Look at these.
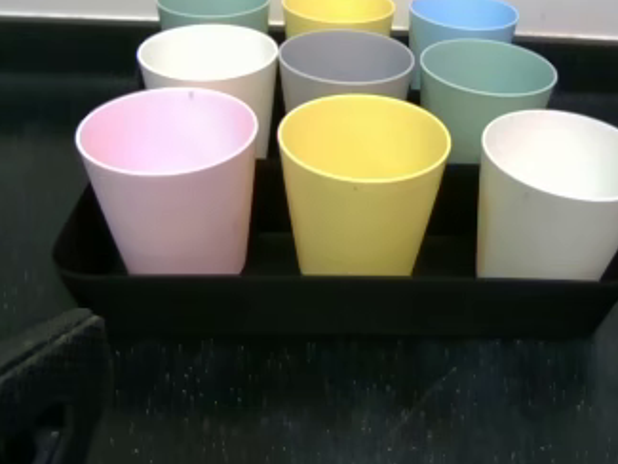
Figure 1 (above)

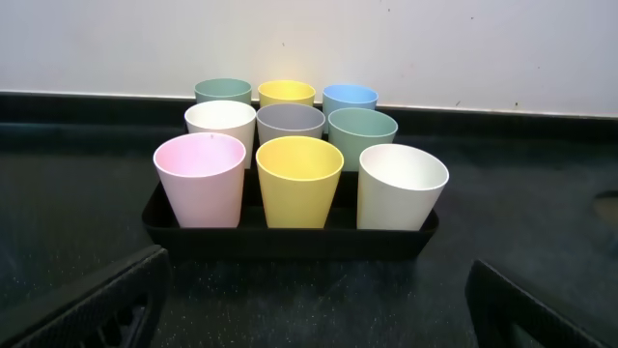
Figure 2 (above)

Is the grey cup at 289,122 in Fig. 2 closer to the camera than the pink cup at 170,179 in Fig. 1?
No.
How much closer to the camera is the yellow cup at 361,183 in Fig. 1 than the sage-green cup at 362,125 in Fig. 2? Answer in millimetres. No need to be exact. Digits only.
122
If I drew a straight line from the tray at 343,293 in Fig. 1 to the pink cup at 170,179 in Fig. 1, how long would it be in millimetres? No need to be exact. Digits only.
88
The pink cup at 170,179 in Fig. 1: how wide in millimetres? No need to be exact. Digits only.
66
